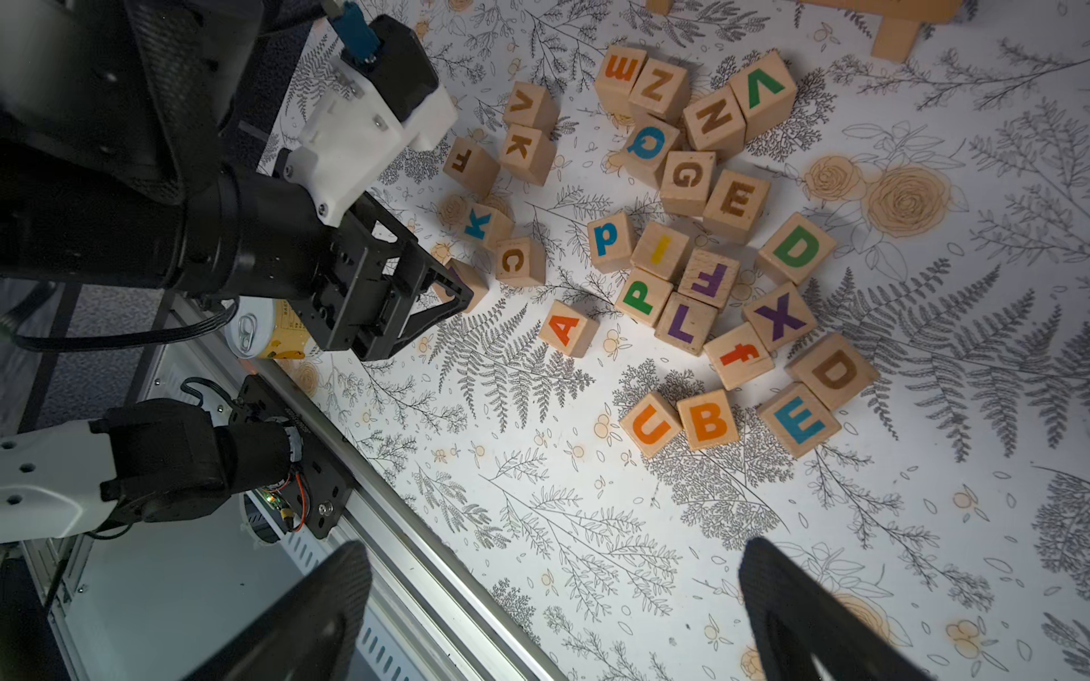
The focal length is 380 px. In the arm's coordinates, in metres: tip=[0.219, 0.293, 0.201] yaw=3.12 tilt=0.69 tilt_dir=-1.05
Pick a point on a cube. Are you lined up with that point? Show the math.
Cube: at (762, 86)
Where the gripper would land if lowered straight down: (652, 457)
Gap right in the picture ≈ 0.072 m
Gap up in the picture ≈ 0.213 m
Picture right, in the arm's axes = (cos(yaw), sin(yaw)) = (cos(3.12), sin(3.12)) = (-1.000, 0.022)
Picture up, in the arm's axes = (-sin(yaw), cos(yaw)) = (-0.022, -1.000)
Move = gap right · picture right + gap up · picture up = 0.072 · (-1.000, 0.022) + 0.213 · (-0.022, -1.000) = (-0.077, -0.211) m
New position = tip + move = (0.219, 0.293) + (-0.077, -0.211) = (0.142, 0.082) m
Distance to move = √((-0.077)² + (-0.211)²) = 0.225 m
Lined up (within 0.02 m)? 0.225 ≥ 0.02, so no
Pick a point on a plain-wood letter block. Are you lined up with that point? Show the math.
Plain-wood letter block: at (796, 417)
Where the gripper would land if lowered straight down: (652, 457)
Gap right in the picture ≈ 0.079 m
Gap up in the picture ≈ 0.026 m
Picture right, in the arm's axes = (cos(yaw), sin(yaw)) = (cos(3.12), sin(3.12)) = (-1.000, 0.022)
Picture up, in the arm's axes = (-sin(yaw), cos(yaw)) = (-0.022, -1.000)
Move = gap right · picture right + gap up · picture up = 0.079 · (-1.000, 0.022) + 0.026 · (-0.022, -1.000) = (-0.080, -0.024) m
New position = tip + move = (0.219, 0.293) + (-0.080, -0.024) = (0.139, 0.269) m
Distance to move = √((-0.080)² + (-0.024)²) = 0.084 m
Lined up (within 0.02 m)? 0.084 ≥ 0.02, so no
